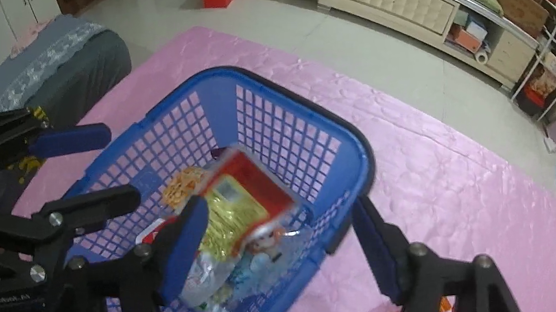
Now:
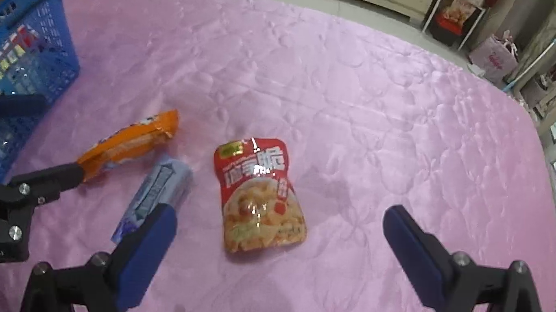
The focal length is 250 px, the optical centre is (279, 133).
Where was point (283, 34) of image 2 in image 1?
[480, 187]
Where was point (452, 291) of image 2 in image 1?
on the gripper
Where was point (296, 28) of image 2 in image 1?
[486, 178]
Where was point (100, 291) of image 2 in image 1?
on the gripper
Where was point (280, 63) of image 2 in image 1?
[481, 223]
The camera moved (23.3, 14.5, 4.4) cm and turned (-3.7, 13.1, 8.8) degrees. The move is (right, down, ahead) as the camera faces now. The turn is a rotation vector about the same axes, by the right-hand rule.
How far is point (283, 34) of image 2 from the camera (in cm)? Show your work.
Same point in image 1: (480, 187)
Lens distortion: too large to triangulate
Depth by eye ~ 29.9 cm
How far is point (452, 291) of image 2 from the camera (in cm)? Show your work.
Same point in image 1: it moves with the camera, so can't triangulate
Depth by eye ~ 4.9 cm
